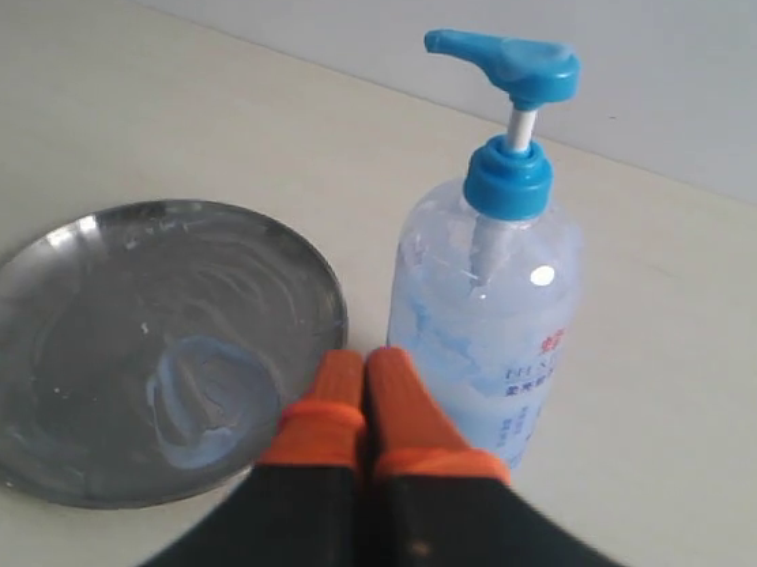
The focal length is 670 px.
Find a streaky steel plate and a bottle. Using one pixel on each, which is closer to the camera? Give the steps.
Streaky steel plate: at (127, 363), depth: about 45.3 cm
Bottle: at (486, 271), depth: about 28.6 cm
Depths: 28.6 < 45.3
Closer to the camera: bottle
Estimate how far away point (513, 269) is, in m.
0.285
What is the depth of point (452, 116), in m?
0.719
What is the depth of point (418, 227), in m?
0.308
